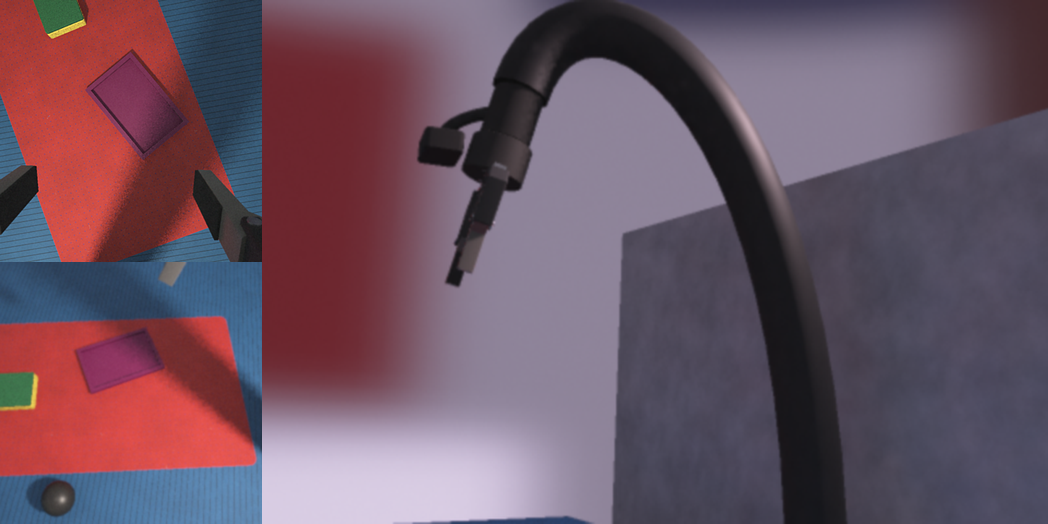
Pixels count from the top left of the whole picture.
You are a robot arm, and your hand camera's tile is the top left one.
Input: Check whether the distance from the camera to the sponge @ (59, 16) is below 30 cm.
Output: Nope
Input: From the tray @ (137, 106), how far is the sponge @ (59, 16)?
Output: 0.216 m
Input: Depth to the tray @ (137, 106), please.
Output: 0.421 m
